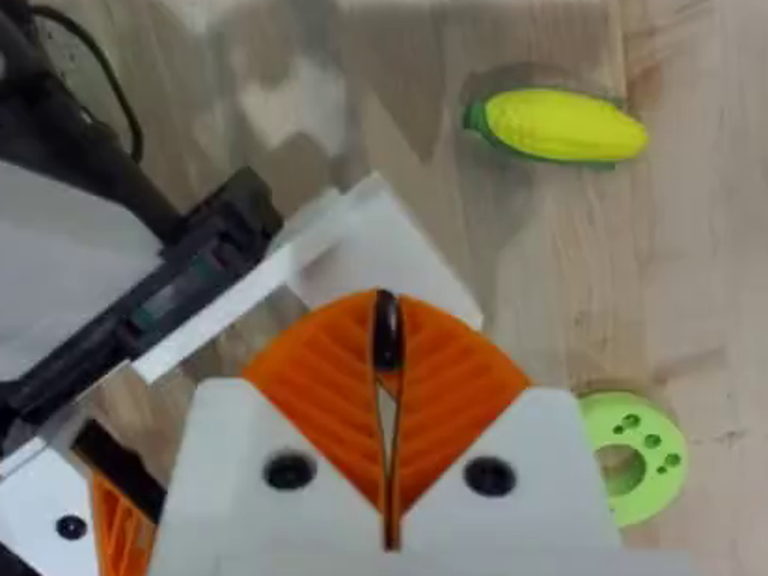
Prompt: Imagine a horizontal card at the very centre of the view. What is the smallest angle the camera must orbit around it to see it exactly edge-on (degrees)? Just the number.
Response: 71

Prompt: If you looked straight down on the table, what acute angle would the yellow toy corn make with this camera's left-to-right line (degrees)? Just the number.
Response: 6

